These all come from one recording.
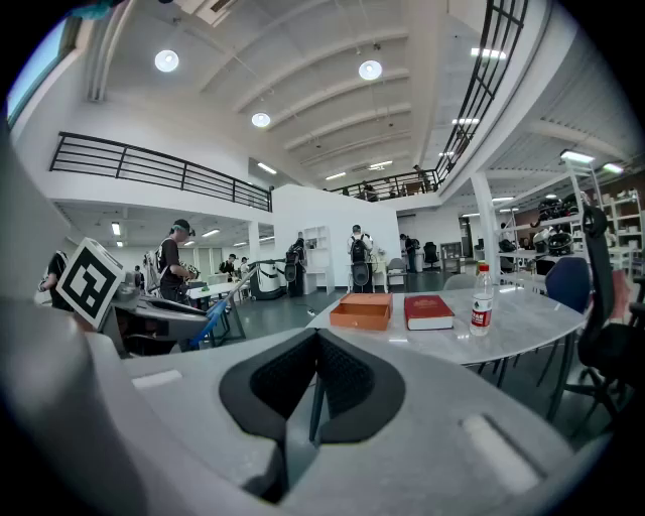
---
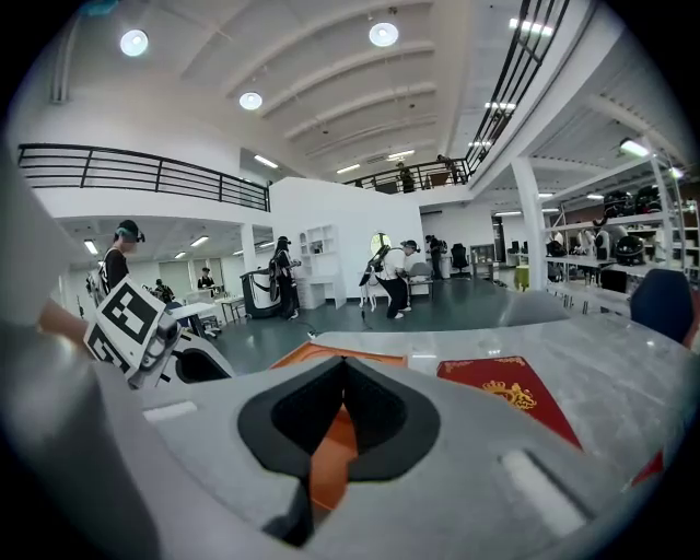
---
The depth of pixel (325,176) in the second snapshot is 6.0 meters.
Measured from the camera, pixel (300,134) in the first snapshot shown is 5.1 meters away.
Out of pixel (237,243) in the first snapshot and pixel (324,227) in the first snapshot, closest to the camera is pixel (324,227) in the first snapshot.
